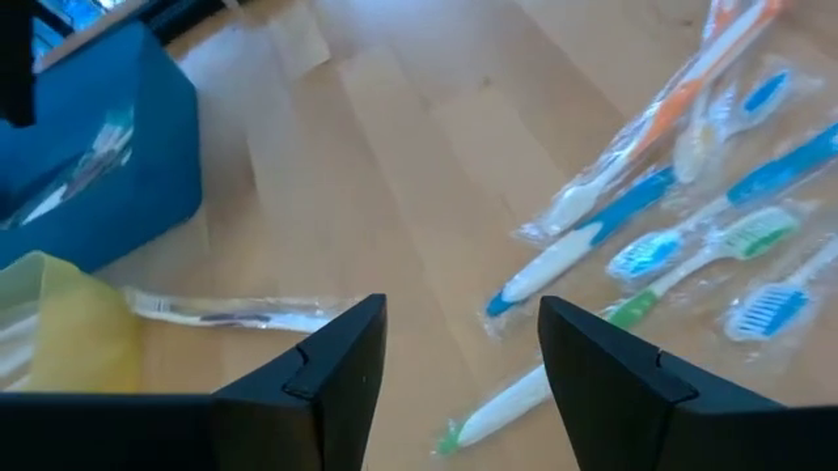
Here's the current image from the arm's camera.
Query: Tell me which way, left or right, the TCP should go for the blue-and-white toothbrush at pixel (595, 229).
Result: right
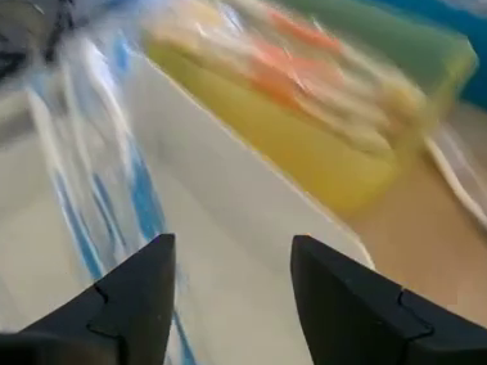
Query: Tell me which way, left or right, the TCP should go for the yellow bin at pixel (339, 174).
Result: right
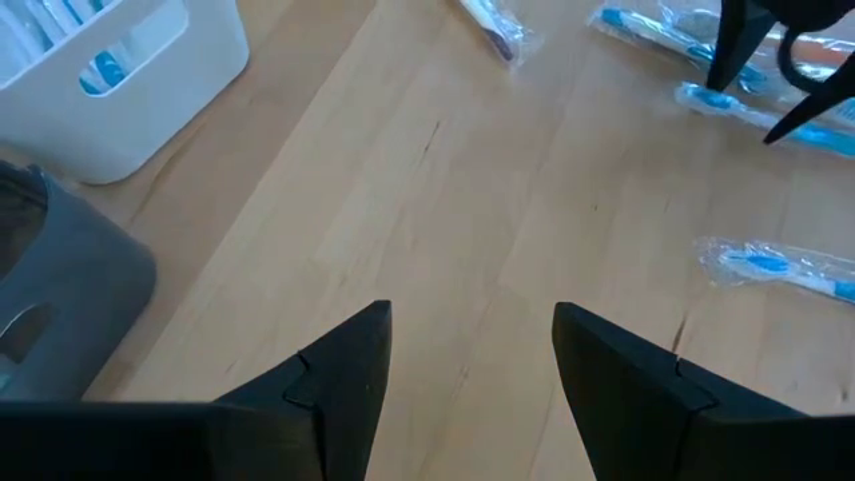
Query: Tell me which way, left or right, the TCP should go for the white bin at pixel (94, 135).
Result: left
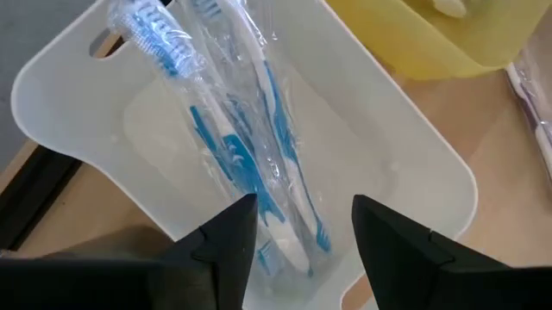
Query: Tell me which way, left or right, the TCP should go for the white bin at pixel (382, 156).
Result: right
